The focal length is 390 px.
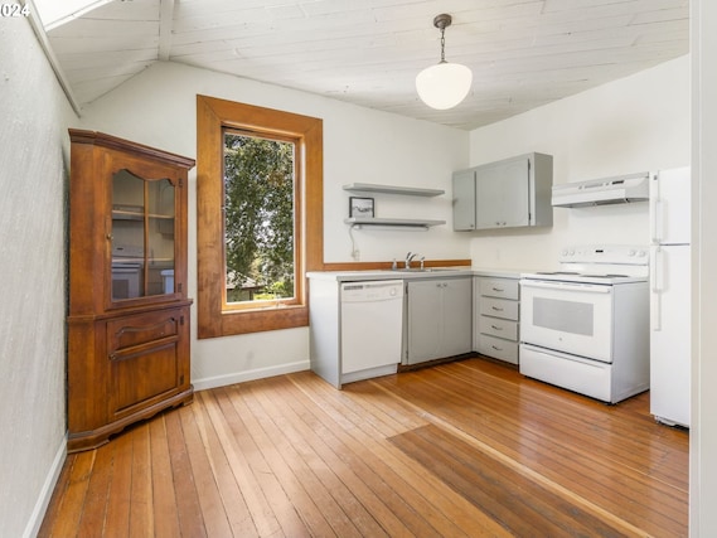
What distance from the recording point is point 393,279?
3411mm

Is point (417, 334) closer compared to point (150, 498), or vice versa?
point (150, 498)

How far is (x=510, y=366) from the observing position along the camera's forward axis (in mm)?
3647

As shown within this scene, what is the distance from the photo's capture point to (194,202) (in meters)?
3.18

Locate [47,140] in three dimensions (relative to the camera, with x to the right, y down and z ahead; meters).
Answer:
(-1.51, -0.62, 1.95)

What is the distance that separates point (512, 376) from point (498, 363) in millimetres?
383

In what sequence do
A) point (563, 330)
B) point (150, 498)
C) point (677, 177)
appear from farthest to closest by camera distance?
1. point (563, 330)
2. point (677, 177)
3. point (150, 498)

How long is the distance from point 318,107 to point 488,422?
310cm

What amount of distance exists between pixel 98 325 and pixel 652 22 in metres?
3.94

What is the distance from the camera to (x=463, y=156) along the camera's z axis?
15.5ft

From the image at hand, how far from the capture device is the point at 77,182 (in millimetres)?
2245

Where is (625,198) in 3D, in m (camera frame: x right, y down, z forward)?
(2.09, -0.55, 2.93)

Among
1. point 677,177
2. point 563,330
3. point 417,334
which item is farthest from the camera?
point 417,334

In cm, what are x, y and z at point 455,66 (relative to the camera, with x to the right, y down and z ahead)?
(59, -123, 232)

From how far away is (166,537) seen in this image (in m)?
1.57

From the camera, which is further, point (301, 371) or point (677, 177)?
point (301, 371)

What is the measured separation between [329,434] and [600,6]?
123 inches

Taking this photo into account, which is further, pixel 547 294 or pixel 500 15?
pixel 547 294

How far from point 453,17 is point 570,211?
2.19 metres

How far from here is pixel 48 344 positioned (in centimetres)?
191

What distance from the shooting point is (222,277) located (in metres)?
3.39

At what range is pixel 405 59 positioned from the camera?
3004mm

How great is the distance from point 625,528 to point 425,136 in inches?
153
